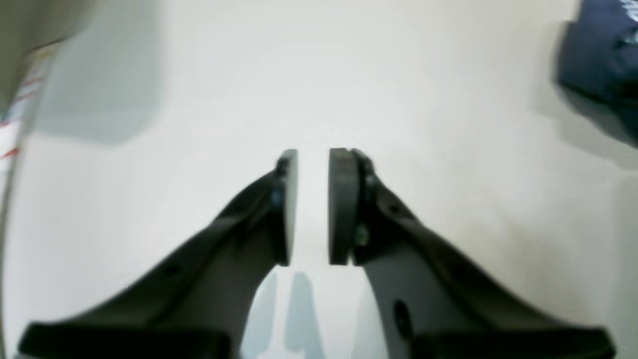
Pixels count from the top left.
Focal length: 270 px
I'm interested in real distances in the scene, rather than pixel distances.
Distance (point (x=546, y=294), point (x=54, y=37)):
21 inches
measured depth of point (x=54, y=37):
12 inches
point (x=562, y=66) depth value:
10 inches
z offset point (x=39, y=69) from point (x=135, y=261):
3 inches
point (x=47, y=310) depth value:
8 inches
